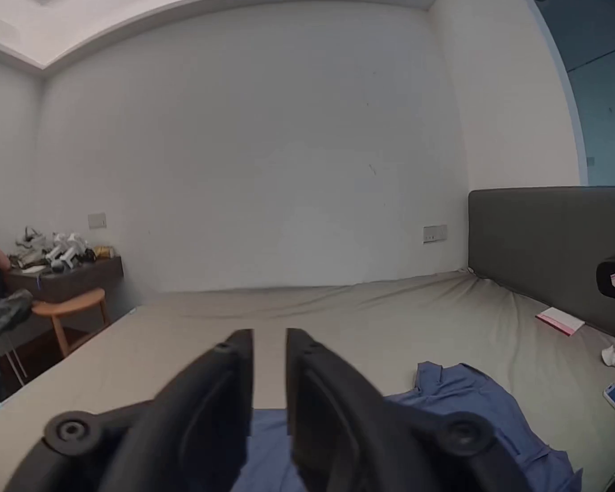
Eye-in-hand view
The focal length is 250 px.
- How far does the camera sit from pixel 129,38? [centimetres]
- From where the picture was taken, pixel 129,38 is about 108 centimetres away.
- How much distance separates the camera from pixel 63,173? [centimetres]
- The distance between the lens and pixel 63,173 is 121 centimetres.
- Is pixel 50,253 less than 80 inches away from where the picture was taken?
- yes
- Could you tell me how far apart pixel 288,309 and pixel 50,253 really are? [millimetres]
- Measured point to point, pixel 288,309 and pixel 50,253 are 1470 millimetres apart.
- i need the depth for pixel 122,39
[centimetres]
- Pixel 122,39 sits 106 centimetres from the camera.
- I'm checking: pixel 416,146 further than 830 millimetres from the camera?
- yes
